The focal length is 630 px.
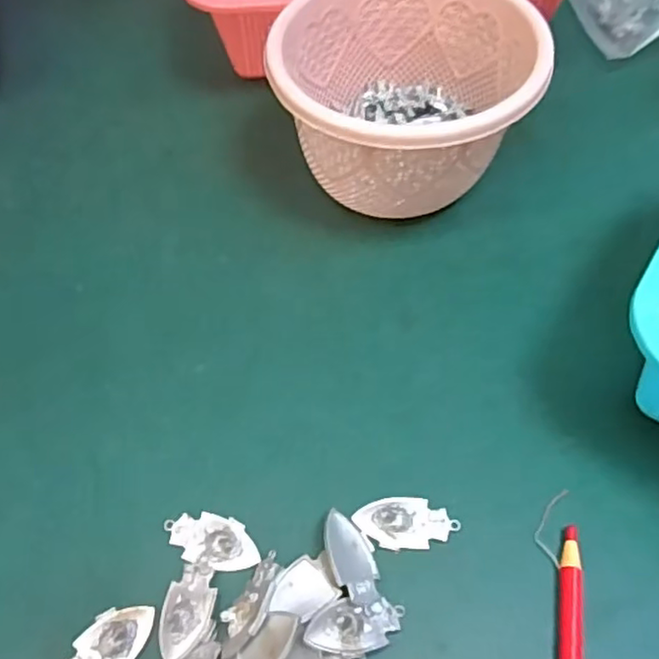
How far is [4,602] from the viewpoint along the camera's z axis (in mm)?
270

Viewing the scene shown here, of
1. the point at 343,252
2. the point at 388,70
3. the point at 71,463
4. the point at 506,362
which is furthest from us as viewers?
the point at 388,70

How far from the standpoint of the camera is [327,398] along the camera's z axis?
1.091ft

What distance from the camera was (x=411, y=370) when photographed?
341 millimetres

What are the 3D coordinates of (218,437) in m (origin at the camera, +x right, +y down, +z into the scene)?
(-0.058, 0.057, 0.319)

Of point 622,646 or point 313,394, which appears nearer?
point 622,646

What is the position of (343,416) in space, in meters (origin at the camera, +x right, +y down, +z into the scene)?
(0.006, 0.047, 0.327)

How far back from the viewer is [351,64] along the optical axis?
43.0 centimetres

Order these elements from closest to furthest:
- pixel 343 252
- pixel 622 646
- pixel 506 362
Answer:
1. pixel 622 646
2. pixel 506 362
3. pixel 343 252

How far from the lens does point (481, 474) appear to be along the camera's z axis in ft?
1.004

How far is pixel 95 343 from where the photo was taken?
35.1 cm

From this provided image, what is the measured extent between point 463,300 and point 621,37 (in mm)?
268

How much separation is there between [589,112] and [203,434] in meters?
0.344

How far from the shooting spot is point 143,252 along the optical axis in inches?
15.29

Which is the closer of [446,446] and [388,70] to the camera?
[446,446]

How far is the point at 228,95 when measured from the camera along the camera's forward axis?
0.468 meters

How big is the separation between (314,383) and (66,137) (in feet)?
0.878

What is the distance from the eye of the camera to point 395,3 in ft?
1.350

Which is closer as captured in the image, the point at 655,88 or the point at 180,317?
the point at 180,317

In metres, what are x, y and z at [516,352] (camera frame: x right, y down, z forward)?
(0.098, 0.014, 0.345)

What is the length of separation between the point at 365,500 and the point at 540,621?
0.091 metres

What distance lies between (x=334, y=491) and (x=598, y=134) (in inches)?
12.19

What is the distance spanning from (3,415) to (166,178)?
18.8 centimetres
